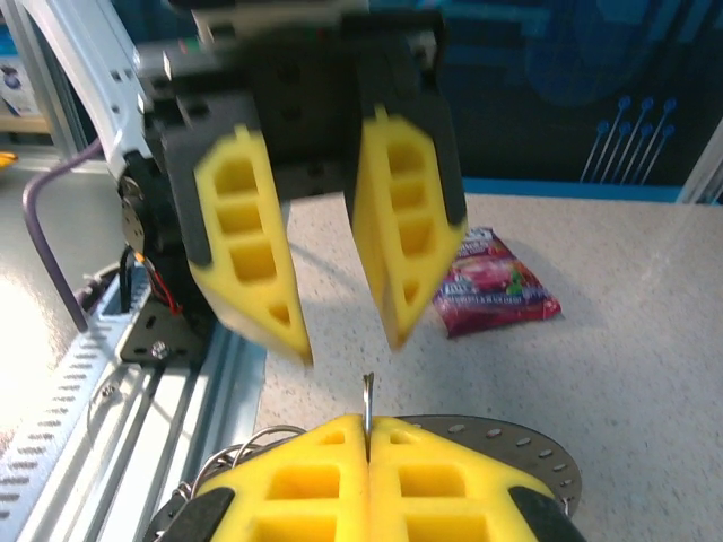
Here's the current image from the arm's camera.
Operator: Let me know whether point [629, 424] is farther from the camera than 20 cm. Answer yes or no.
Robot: yes
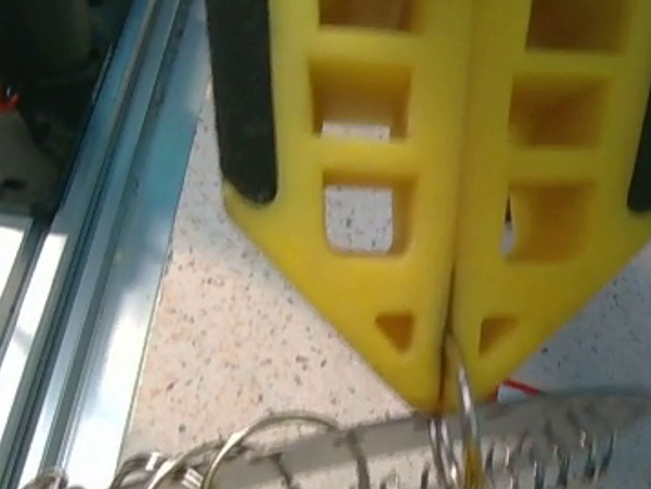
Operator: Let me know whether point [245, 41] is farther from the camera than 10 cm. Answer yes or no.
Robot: no
